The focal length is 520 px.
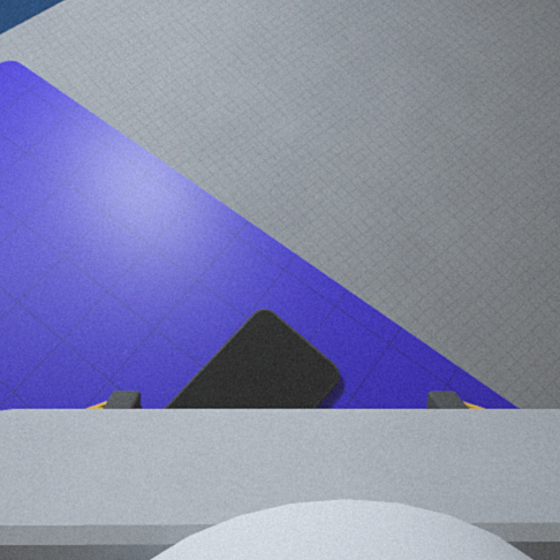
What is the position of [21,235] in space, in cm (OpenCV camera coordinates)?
(-20.4, -3.5, 40.1)

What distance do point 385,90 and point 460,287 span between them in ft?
0.626

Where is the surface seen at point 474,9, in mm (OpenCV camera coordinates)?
(186, -259, 496)

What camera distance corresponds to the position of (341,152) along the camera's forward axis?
435mm

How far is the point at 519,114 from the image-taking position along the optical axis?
0.453 meters

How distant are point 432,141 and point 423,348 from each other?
181mm

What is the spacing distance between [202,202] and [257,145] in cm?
7.0

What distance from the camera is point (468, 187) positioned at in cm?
42.6

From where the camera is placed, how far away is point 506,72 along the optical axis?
470 mm

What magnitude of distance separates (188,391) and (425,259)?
0.667 ft

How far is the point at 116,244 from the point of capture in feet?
1.313

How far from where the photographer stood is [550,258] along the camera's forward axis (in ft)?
1.327

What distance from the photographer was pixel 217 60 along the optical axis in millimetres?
469

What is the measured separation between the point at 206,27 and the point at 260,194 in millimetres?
188

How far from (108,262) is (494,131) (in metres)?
0.339

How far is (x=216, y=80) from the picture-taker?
460 millimetres

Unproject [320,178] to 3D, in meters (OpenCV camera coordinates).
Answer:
(0.034, -0.084, 0.426)

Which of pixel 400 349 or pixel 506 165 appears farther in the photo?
pixel 506 165

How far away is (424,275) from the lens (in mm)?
397

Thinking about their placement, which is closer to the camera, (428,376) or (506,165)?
(428,376)
